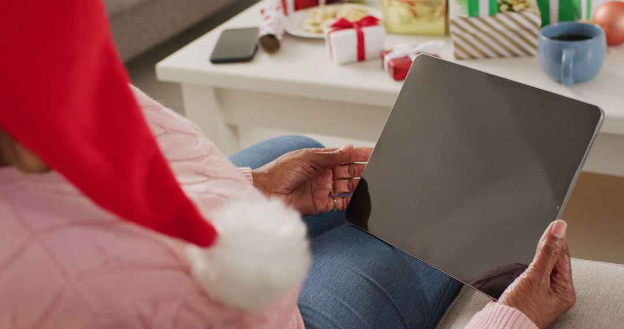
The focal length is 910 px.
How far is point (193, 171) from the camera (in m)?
0.80
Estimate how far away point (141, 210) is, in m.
0.68
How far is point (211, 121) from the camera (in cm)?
147.2
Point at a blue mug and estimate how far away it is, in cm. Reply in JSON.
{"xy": [571, 51], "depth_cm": 121.0}
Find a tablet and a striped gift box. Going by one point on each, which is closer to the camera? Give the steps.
Tablet: pixel (472, 171), depth ~ 101.0 cm
Striped gift box: pixel (496, 34), depth ~ 132.4 cm
Comparison: 101.0 < 132.4
Closer: tablet
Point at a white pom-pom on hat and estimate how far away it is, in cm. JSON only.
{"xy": [252, 254], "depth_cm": 71.2}
